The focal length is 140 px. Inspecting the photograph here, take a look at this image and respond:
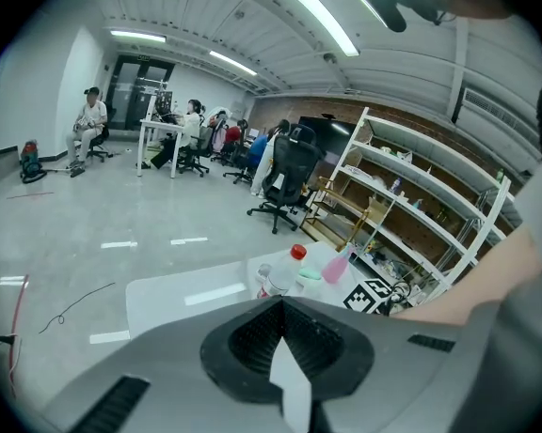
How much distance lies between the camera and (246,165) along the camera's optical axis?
271.6 cm

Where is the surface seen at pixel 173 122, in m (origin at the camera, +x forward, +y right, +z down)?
(1.560, -1.324, -1.295)

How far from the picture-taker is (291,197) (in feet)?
4.854

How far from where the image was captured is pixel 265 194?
1.585m

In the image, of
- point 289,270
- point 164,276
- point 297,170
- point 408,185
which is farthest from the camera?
point 408,185

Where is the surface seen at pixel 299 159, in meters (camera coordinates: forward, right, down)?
(1.320, 0.273, -0.560)

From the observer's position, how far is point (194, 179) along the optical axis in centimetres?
214.7

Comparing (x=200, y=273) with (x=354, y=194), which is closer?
(x=200, y=273)

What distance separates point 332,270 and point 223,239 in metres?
0.956

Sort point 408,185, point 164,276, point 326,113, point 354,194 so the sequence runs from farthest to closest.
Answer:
point 326,113
point 354,194
point 408,185
point 164,276

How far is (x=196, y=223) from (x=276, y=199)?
843 millimetres

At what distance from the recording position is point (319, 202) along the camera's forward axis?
1914 millimetres

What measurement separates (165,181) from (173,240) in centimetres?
125.5

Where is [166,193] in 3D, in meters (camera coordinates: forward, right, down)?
(1.483, -1.238, -0.283)

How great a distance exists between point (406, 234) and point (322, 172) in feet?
6.205

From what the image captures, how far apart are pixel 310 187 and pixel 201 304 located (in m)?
1.555

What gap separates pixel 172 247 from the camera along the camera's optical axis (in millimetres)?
912

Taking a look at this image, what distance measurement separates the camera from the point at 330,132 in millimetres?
2076

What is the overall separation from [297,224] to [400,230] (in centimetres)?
159.0

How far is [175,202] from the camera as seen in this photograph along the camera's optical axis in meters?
1.411

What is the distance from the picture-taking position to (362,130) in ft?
6.849

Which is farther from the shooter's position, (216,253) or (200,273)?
(216,253)
